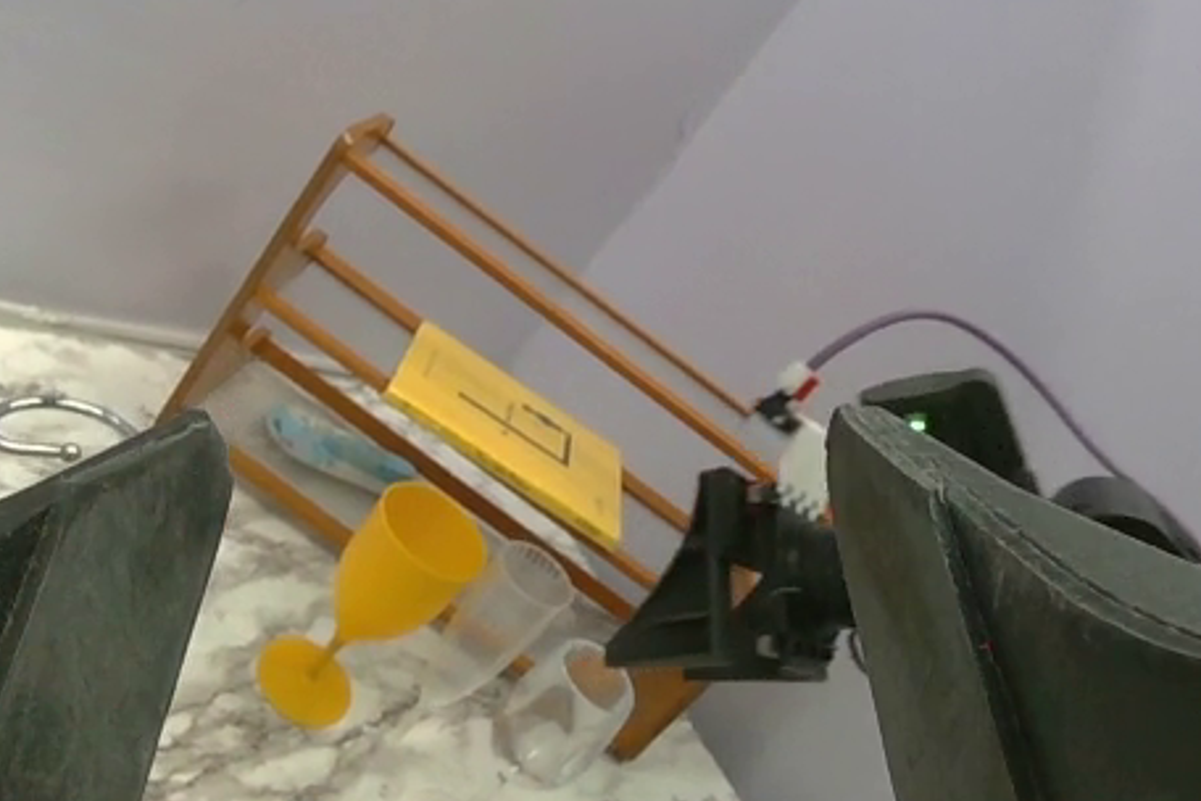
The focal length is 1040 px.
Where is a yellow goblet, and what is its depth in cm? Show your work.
Location: (388, 565)
Opposite edges: (269, 702), (457, 506)
Apparent size = √((457 − 269)² + (702 − 506)²) = 272 px
Actual size ≈ 18.4 cm
Distance = focal length × actual size ÷ apparent size = 1040 × 18.4 ÷ 272 = 70.4 cm
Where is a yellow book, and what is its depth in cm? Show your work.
Location: (528, 443)
Opposite edges: (404, 361), (621, 505)
Apparent size = √((621 − 404)² + (505 − 361)²) = 260 px
Actual size ≈ 21.2 cm
Distance = focal length × actual size ÷ apparent size = 1040 × 21.2 ÷ 260 = 84.8 cm
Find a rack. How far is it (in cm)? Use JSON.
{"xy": [217, 380], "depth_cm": 89.5}
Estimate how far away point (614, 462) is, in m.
0.91
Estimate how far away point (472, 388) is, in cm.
85.0
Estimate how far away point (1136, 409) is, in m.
0.83
